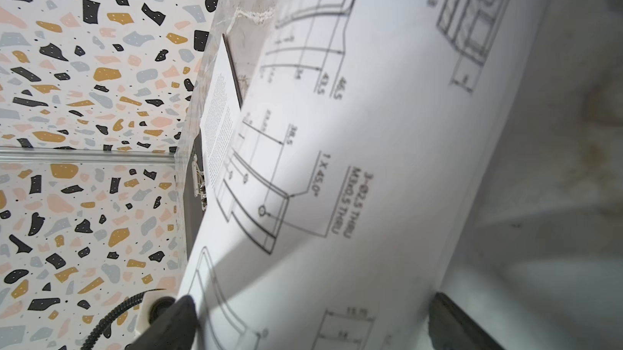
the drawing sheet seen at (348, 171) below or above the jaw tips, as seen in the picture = above
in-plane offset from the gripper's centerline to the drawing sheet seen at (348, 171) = 0.4 inches right / 2.1 inches up
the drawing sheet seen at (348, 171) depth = 2.7 inches
